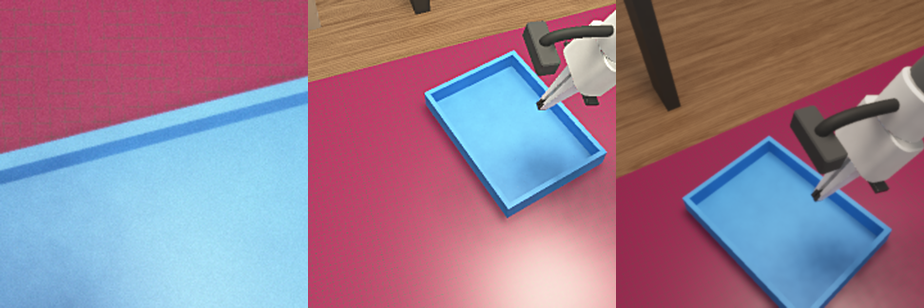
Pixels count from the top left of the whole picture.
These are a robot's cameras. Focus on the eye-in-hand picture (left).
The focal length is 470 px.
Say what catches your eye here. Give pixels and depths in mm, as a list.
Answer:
- tray (209, 269): 267 mm

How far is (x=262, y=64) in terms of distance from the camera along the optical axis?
310mm

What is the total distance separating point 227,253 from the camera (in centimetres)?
27.1

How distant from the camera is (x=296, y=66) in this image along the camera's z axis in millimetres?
313

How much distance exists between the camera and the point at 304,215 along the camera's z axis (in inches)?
11.20
